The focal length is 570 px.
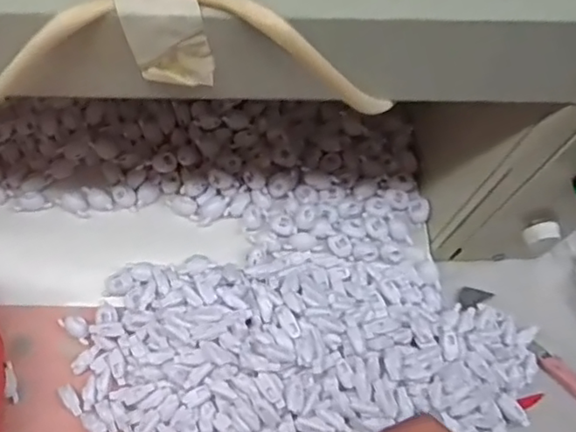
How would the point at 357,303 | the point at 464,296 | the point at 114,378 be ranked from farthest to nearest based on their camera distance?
1. the point at 464,296
2. the point at 357,303
3. the point at 114,378

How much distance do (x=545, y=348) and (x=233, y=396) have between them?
284mm

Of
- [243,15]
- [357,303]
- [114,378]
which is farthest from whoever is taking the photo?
[357,303]

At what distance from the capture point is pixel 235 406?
1.381 feet

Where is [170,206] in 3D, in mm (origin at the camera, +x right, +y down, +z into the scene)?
(-110, -8, 515)

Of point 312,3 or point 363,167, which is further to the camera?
point 363,167

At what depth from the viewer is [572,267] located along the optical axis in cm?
57.3

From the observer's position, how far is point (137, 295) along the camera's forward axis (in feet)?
1.554

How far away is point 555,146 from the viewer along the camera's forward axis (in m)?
0.425

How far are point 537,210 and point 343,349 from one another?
0.193m

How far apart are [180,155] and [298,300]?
0.178 m

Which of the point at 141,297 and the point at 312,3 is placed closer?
the point at 312,3

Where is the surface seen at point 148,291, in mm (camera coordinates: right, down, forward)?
(-120, 64, 470)

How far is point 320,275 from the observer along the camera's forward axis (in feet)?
1.674

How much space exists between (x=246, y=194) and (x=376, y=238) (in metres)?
0.122

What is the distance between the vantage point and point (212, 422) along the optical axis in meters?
0.421

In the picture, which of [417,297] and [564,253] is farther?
[564,253]

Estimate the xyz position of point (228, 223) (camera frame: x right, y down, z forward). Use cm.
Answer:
(-5.7, 0.7, 51.9)

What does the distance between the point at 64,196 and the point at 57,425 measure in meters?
0.202

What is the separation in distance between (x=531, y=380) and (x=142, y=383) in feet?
1.060

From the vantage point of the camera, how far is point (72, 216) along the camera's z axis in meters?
0.501

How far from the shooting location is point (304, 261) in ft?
1.684

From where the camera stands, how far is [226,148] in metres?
0.545
